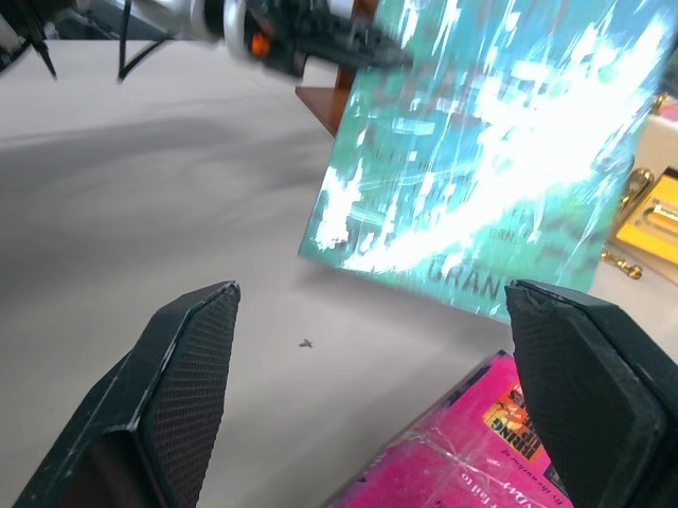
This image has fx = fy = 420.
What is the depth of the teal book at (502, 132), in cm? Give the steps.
True size ≈ 16.0 cm
Endpoints: (354, 84), (626, 173)
Size in the image = √((626 - 354)² + (173 - 84)²) = 286 px
Depth = focal length · true size / size in the image = 420 · 16.0 / 286 = 23.5 cm
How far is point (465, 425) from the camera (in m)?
0.21
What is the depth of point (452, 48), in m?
0.24
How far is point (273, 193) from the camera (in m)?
0.37
